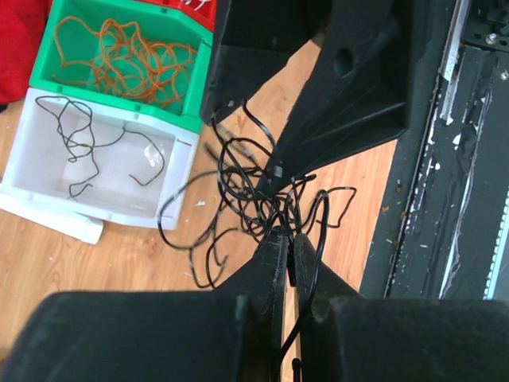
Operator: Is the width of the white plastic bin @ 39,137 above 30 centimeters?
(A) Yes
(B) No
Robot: B
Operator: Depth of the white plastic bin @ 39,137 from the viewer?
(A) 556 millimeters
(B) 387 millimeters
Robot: B
